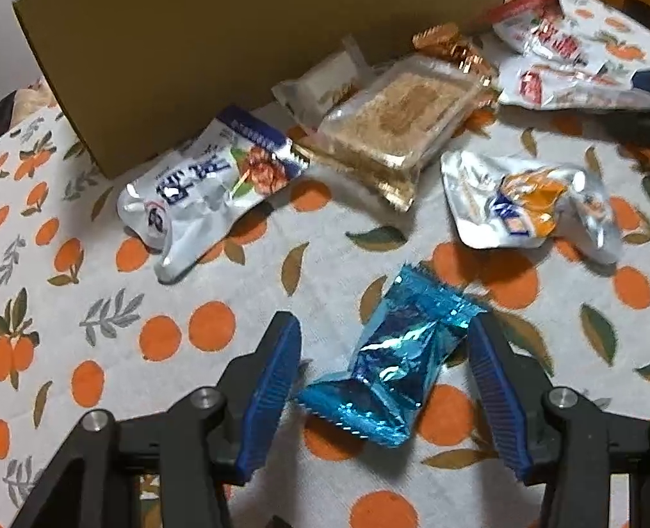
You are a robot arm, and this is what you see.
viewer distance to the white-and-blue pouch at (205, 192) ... 167 millimetres
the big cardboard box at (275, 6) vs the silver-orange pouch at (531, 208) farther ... the big cardboard box
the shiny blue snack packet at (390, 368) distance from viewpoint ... 111 millimetres
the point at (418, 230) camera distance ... 158 millimetres
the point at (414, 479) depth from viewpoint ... 109 millimetres
